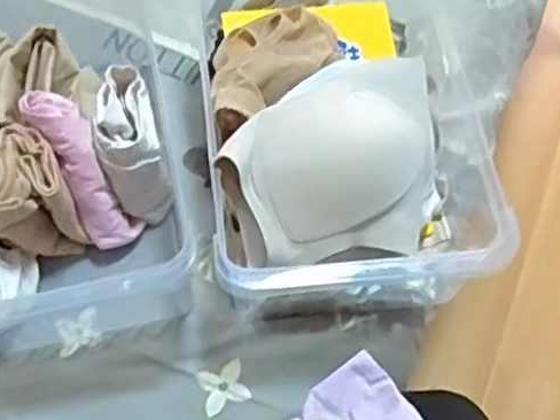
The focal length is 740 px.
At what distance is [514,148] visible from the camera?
1.245 m

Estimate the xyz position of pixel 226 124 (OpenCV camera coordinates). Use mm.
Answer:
(-46, -73, 636)

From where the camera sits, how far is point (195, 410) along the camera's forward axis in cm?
59.4

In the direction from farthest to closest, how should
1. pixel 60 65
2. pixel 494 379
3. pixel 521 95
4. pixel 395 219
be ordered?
pixel 521 95
pixel 494 379
pixel 60 65
pixel 395 219

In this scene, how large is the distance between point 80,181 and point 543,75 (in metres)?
0.982

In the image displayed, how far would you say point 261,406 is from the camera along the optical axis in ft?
1.982

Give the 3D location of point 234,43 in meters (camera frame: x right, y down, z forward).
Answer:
(-0.041, -0.151, 0.673)

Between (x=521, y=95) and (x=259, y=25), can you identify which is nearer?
(x=259, y=25)

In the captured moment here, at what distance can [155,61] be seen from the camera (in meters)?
0.768

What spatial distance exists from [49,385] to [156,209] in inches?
7.00

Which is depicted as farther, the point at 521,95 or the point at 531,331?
the point at 521,95

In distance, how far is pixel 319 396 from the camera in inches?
21.03

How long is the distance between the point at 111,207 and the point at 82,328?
0.357 ft

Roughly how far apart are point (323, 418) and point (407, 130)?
236mm

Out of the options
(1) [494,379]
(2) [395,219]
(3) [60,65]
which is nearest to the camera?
(2) [395,219]

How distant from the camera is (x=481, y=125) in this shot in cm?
75.8

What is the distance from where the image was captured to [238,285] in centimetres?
55.4

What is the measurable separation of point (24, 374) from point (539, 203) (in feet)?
2.934

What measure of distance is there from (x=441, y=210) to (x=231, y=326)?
213mm

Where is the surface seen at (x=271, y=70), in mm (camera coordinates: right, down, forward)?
(-8, -121, 648)

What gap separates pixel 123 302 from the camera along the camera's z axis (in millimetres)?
650

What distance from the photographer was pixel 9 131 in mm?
618

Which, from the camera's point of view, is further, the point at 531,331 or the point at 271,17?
the point at 531,331
